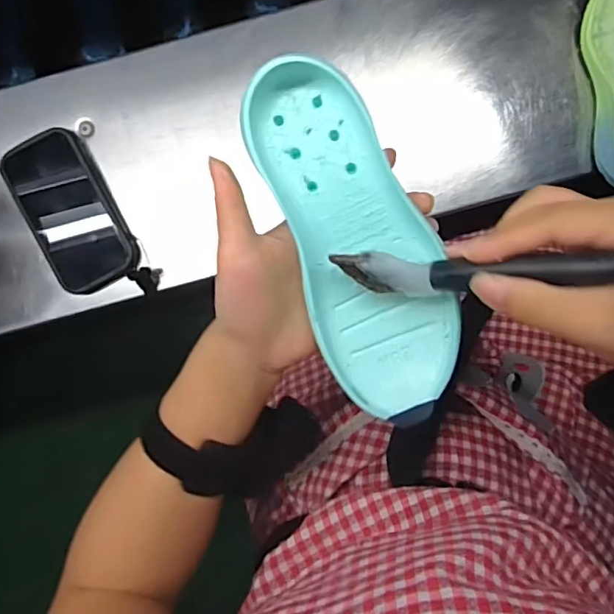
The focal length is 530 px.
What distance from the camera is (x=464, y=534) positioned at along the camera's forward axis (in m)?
0.289

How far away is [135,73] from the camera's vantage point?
52.6 centimetres

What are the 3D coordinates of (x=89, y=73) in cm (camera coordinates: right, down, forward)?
(-21.5, -23.8, 53.3)

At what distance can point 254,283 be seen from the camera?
28.8 cm

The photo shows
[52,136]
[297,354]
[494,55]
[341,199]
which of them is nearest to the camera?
[341,199]

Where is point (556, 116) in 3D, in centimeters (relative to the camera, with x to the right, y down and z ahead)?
(24.5, -18.8, 48.1)

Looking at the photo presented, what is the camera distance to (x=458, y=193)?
50.5 centimetres

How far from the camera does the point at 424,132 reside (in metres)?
0.503

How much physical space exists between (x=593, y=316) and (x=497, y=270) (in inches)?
1.69

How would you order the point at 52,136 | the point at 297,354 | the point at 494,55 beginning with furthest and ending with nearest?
the point at 52,136 > the point at 494,55 > the point at 297,354

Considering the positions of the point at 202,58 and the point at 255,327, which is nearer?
the point at 255,327

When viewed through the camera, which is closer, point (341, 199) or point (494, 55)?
point (341, 199)

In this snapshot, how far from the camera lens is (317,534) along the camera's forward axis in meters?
0.361

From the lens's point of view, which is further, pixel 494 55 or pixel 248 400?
pixel 494 55

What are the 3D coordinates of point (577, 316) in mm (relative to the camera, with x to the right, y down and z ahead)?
(113, 3, 213)

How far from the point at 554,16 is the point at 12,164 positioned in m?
0.557

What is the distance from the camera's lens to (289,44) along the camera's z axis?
50.2cm

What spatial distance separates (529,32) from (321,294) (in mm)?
388

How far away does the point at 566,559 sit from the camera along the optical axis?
0.309 metres

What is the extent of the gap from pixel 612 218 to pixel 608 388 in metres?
0.163

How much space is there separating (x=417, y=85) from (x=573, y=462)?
1.190ft

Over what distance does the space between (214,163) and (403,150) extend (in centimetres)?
28.6

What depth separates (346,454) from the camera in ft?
1.355
